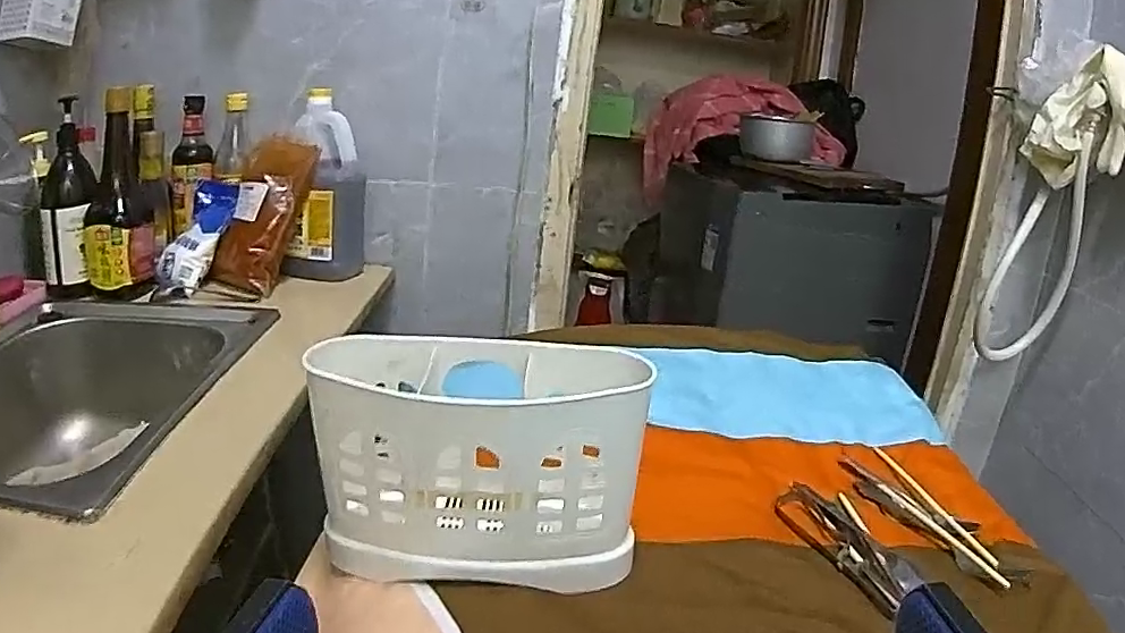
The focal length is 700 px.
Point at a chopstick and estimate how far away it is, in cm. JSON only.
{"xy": [980, 554], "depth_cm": 45.5}
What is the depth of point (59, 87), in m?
0.689
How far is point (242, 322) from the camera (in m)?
0.697
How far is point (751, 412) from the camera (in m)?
0.634
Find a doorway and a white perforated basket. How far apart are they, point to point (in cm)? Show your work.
Doorway: at (854, 22), depth ≈ 185.0 cm
White perforated basket: at (438, 488), depth ≈ 35.4 cm
Difference in the image plane ≈ 146.4 cm
Depth difference = 185.0 − 35.4 = 149.6 cm
Distance = √(difference in the image plane² + depth difference²) = √(146.4² + 149.6²) = 209.3 cm
